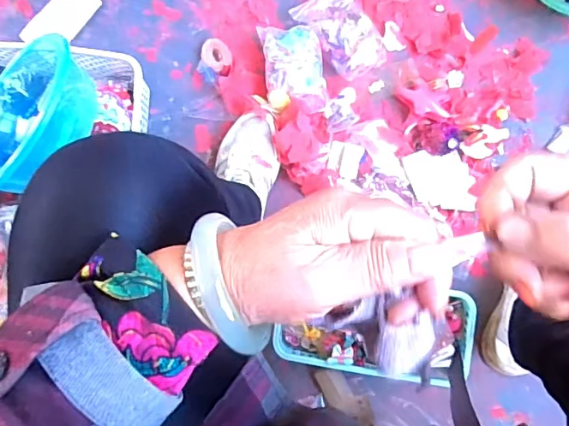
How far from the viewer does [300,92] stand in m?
0.709

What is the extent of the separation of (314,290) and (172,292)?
70mm

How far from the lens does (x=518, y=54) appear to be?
74.8 centimetres

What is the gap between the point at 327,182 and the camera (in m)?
0.719

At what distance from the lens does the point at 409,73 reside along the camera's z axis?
2.480ft

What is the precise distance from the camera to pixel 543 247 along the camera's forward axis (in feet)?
0.669

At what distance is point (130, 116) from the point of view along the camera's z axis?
676mm

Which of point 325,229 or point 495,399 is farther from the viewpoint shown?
point 495,399

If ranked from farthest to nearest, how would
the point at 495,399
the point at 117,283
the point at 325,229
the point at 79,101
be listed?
1. the point at 495,399
2. the point at 79,101
3. the point at 117,283
4. the point at 325,229

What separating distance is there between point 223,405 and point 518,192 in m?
0.249

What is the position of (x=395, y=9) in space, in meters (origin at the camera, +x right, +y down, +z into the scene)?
(0.171, -0.313, 0.755)

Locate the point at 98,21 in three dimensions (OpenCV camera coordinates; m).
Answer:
(-0.297, -0.307, 0.786)

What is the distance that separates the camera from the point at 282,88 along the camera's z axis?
0.716 metres

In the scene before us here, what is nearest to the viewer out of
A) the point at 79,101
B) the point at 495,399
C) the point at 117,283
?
the point at 117,283

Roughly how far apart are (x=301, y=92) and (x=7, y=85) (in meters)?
0.422

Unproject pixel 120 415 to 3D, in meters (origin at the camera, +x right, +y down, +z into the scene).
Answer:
(-0.077, 0.095, 0.240)

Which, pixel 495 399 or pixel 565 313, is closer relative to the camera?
pixel 565 313

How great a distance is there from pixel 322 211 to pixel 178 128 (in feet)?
1.961

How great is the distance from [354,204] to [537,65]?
0.664m

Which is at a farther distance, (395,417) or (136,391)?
(395,417)

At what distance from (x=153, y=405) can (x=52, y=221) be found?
0.414ft

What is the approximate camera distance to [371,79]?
2.472ft

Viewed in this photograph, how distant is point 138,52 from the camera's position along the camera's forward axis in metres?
0.786
